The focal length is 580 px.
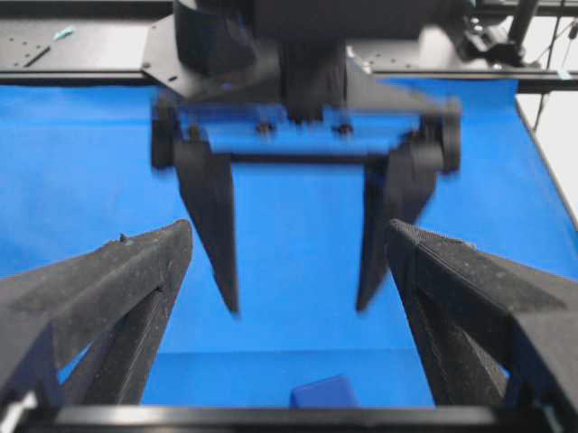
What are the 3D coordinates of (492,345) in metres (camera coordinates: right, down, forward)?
(0.035, 0.022, 0.094)

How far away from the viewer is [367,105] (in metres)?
0.243

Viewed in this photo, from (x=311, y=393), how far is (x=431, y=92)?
37.7 cm

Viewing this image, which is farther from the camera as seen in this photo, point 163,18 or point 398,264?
point 163,18

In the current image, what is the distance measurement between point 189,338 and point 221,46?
295 millimetres

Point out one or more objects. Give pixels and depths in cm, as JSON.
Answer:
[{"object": "block", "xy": [322, 394], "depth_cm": 35.8}]

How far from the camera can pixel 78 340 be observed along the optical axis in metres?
0.100

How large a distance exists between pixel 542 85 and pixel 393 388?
0.411m

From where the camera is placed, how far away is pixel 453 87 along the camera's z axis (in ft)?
1.997

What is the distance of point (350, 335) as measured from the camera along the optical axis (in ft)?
1.418

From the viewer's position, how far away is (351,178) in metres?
0.541

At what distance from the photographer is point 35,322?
3.62 inches

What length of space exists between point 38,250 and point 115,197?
0.080 m

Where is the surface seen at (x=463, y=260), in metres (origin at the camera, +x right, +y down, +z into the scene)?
(0.038, 0.010, 0.120)

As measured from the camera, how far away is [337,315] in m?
0.444

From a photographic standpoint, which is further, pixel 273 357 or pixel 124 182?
pixel 124 182

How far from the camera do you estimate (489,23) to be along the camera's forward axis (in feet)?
2.390

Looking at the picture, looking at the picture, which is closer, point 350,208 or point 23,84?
point 350,208
